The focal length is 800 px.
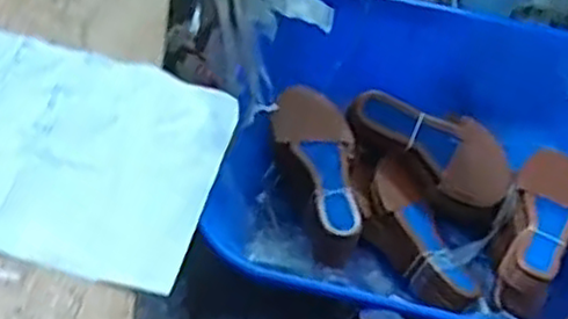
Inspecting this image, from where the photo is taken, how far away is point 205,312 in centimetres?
107.7

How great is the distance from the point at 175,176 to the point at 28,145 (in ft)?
0.262

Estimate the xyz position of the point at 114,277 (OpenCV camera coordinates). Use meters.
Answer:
(-0.079, 0.055, 0.365)

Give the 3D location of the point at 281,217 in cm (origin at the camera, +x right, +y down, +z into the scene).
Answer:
(-0.4, 8.4, 114.7)

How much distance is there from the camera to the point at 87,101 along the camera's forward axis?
1.385 feet

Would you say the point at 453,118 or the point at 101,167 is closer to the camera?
the point at 101,167

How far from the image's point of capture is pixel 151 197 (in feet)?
1.278

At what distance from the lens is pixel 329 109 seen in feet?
3.765

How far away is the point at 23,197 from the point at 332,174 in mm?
747

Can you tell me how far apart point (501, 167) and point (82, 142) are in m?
0.856

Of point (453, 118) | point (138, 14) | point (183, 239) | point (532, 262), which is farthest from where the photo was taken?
point (453, 118)

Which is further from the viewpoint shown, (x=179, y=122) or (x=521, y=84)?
(x=521, y=84)

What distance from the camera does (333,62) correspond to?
1.310 meters

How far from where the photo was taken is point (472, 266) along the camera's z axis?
1.134m

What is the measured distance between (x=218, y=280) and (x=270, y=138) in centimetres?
21.0

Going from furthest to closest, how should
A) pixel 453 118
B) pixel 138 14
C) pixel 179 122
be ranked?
pixel 453 118, pixel 138 14, pixel 179 122

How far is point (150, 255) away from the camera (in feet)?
1.214

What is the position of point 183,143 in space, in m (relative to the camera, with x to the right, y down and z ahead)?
(-0.051, -0.008, 0.407)

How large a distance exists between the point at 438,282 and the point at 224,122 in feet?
2.361

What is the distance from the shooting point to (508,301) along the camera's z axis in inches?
42.27

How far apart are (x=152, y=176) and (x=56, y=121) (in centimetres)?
6.3

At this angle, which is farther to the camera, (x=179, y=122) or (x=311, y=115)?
(x=311, y=115)

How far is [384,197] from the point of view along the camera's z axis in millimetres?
1181
